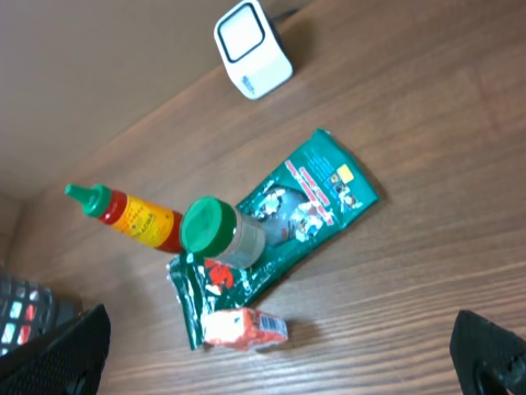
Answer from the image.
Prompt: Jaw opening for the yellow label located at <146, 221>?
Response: ~6.5 centimetres.

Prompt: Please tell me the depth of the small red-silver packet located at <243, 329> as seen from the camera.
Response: ~33.0 centimetres.

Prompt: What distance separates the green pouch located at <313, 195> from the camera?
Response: ~41.1 centimetres.

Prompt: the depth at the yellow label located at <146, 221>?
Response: ~45.9 centimetres.

